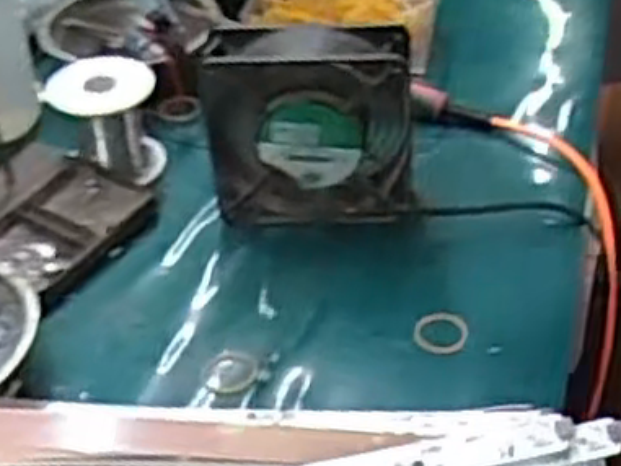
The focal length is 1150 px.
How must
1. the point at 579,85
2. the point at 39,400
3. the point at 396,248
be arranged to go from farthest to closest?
the point at 579,85 → the point at 396,248 → the point at 39,400

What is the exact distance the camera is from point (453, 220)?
2.294ft

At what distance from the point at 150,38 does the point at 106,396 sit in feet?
1.09

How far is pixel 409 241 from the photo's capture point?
696 mm

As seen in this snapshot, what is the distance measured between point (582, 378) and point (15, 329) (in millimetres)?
371

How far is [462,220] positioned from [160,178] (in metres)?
0.21

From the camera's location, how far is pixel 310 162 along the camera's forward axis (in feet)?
2.27

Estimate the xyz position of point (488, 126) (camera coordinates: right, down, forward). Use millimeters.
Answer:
(122, -73, 785)

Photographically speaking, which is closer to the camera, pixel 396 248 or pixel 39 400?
pixel 39 400

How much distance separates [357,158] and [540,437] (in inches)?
9.50

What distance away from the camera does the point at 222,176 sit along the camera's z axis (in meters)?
0.71

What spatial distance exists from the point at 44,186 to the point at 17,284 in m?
0.12

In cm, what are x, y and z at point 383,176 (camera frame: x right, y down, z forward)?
(4.6, -3.5, 71.9)

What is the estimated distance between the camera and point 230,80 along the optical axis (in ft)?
2.15

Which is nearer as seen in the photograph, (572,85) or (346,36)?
(346,36)

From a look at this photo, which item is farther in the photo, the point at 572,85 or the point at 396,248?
the point at 572,85

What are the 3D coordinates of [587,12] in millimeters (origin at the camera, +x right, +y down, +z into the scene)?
(227, -181, 935)

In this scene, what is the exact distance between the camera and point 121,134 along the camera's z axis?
0.75m

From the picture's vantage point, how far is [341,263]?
69.8 centimetres

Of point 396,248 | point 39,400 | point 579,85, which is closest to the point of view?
point 39,400

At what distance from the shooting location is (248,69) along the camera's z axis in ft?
2.13

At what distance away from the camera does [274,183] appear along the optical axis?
0.71 metres

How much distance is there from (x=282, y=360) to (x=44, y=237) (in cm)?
17.9
